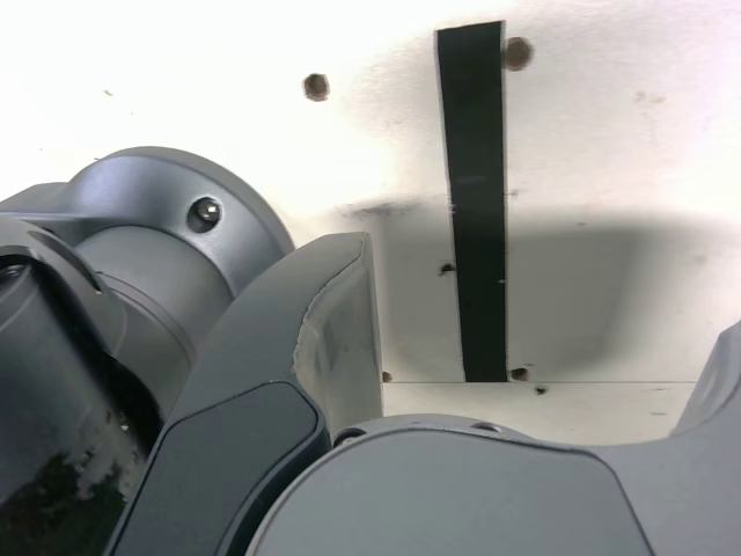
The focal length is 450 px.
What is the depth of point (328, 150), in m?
0.16
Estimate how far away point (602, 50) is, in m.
0.13
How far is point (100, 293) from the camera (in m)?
0.12
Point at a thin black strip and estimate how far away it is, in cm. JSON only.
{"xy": [469, 51], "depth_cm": 13.9}
